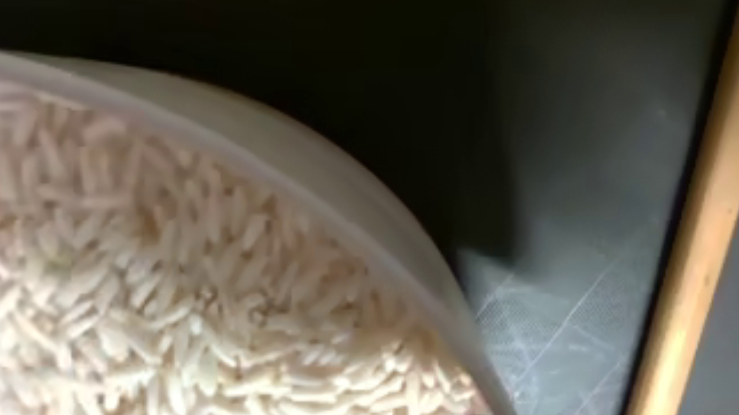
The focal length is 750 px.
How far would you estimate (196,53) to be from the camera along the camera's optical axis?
10.4 centimetres

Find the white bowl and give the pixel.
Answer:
[379, 228]

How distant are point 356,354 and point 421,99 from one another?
3.8 centimetres

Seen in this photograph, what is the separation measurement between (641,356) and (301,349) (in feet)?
0.179

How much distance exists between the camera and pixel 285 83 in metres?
0.104

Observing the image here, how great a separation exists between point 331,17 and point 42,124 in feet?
0.130

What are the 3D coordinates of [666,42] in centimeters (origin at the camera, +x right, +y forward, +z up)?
(4.1, 9.7, 2.3)

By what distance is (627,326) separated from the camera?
0.116 m

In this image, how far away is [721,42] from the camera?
0.317ft

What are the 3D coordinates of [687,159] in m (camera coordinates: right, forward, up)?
(0.047, 0.104, 0.007)

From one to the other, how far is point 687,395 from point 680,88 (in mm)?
55

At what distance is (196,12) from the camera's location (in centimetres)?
10.1

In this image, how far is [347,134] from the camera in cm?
10.7

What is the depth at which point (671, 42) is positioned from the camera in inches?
3.83

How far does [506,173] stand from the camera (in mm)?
107
